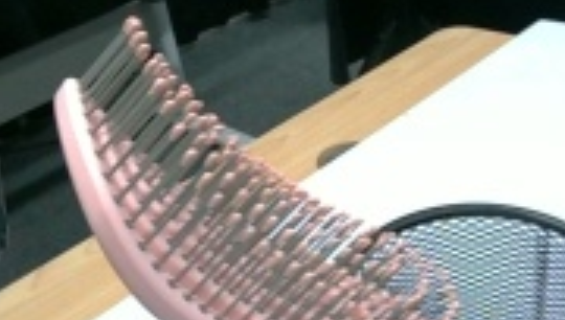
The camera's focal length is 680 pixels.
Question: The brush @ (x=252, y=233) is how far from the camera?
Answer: Roughly 15.6 centimeters from the viewpoint.

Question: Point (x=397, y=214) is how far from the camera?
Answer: Roughly 41.6 centimeters from the viewpoint.

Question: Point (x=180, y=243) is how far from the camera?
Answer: Roughly 14.1 centimeters from the viewpoint.

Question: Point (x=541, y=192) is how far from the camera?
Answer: Roughly 41.2 centimeters from the viewpoint.

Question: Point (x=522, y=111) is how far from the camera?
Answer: Roughly 49.3 centimeters from the viewpoint.

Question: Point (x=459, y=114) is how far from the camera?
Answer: Roughly 50.5 centimeters from the viewpoint.

